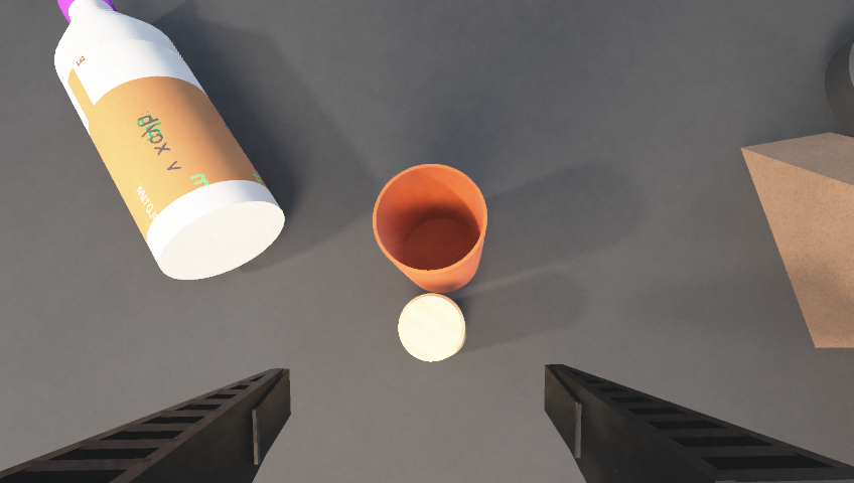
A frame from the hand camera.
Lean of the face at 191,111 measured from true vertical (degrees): 37
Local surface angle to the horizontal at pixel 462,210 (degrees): 89
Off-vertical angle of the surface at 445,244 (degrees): 90
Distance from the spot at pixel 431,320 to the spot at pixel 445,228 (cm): 8
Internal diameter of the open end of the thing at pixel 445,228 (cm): 5
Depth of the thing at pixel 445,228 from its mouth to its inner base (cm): 7
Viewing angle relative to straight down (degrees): 15
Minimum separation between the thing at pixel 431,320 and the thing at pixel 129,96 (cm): 10
